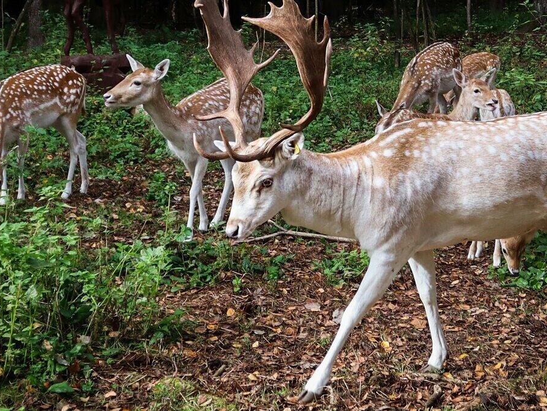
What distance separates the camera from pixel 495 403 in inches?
163

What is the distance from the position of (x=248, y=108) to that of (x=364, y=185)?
417cm

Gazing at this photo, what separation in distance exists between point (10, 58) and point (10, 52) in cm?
164

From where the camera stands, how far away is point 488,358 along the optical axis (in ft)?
15.7

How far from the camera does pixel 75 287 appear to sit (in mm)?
4725

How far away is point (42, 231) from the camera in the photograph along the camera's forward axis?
15.1 feet

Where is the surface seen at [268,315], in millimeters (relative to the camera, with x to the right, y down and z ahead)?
(-39, 831, 5432)

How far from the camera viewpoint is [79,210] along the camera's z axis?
24.6 ft

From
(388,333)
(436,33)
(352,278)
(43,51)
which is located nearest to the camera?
(388,333)

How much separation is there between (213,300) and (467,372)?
2026 millimetres

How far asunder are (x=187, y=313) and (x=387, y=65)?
30.9ft

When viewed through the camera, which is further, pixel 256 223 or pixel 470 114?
pixel 470 114

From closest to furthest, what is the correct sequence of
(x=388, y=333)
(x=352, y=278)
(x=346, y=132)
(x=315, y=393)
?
(x=315, y=393), (x=388, y=333), (x=352, y=278), (x=346, y=132)

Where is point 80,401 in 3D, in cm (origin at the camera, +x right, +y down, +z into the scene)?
(-110, 112, 414)

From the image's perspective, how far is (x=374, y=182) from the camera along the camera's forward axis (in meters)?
4.21

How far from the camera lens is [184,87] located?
11189 mm

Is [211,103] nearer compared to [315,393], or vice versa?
[315,393]

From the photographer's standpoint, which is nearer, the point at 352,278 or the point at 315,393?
the point at 315,393

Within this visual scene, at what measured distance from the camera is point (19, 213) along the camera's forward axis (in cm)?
701

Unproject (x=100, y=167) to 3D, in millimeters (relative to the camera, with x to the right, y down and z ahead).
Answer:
(-2124, -463, 8877)

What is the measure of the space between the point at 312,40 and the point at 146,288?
1.94 m

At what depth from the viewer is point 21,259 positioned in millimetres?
4335

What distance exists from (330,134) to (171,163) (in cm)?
219
